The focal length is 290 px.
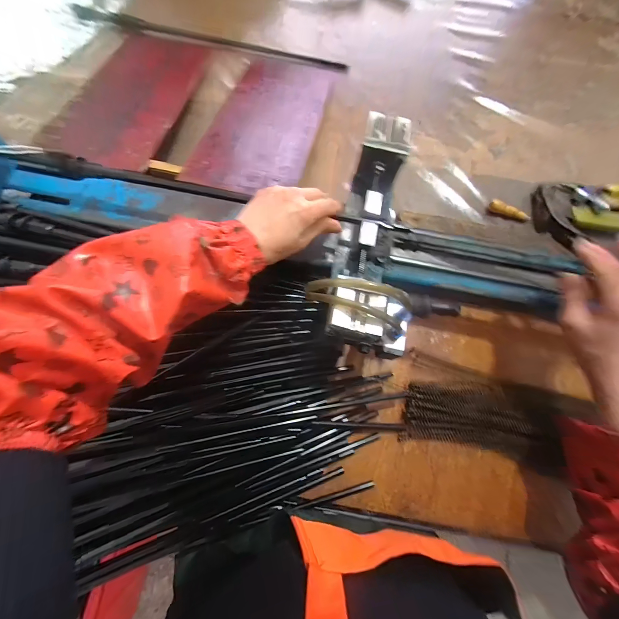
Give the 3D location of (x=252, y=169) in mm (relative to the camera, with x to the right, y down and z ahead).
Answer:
(-88, -215, 439)

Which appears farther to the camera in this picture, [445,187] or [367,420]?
[445,187]

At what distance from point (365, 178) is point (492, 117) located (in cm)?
38.7

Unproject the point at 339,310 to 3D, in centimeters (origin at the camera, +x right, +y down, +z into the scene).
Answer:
(3.0, 0.1, 28.4)

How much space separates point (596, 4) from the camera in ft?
2.139

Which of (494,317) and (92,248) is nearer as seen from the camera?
(92,248)

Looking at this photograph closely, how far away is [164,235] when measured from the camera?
23.2 cm

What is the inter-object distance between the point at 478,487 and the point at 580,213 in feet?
1.638

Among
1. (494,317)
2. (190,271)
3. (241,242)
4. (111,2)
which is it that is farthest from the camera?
(111,2)

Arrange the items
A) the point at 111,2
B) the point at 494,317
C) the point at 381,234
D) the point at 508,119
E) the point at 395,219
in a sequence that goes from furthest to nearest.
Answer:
the point at 111,2
the point at 508,119
the point at 395,219
the point at 494,317
the point at 381,234

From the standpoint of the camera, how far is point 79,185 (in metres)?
0.399

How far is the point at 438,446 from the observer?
40.5 centimetres

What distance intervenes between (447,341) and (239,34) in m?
0.762

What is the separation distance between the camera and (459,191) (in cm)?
52.9

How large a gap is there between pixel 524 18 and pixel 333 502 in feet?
4.101

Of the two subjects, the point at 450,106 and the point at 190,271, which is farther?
the point at 450,106

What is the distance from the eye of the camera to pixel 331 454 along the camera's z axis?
392 mm

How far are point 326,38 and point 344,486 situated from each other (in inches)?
33.54

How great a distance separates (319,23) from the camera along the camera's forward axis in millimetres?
628

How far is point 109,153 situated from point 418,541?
588 millimetres

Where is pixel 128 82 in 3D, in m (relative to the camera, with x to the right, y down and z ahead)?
(-0.315, -0.395, 0.496)

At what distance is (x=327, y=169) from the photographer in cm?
52.7

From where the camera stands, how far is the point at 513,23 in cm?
79.8
